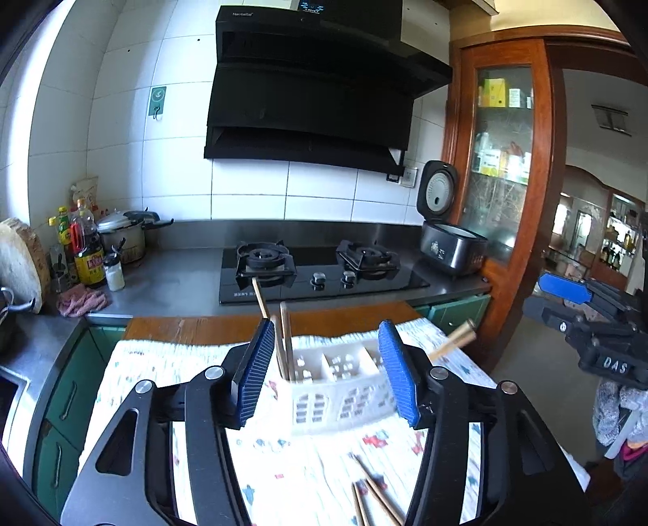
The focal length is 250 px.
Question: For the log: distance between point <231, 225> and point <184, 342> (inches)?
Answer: ~25.5 inches

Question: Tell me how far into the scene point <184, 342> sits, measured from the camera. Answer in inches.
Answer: ~17.9 inches

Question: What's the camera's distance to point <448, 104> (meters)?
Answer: ~1.100 meters

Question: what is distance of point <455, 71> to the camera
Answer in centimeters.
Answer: ~97.0 centimeters

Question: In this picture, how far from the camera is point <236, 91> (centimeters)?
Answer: ~73.0 centimeters

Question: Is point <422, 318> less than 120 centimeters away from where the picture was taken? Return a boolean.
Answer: true

